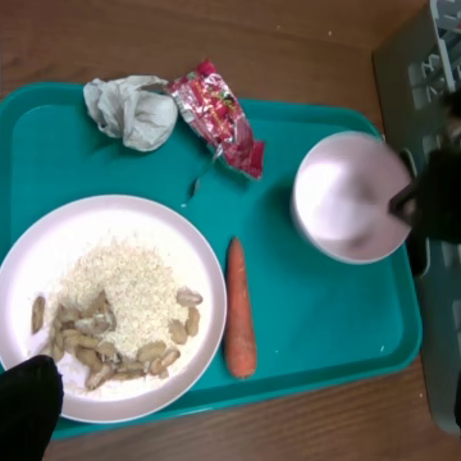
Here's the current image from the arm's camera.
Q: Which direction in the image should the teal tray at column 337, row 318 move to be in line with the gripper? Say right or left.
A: left
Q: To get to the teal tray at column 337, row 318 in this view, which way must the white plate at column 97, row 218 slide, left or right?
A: right
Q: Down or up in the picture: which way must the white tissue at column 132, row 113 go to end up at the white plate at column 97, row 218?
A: down
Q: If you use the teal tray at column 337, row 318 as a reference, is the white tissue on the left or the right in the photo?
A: left
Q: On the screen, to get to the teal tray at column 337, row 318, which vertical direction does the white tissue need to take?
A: down
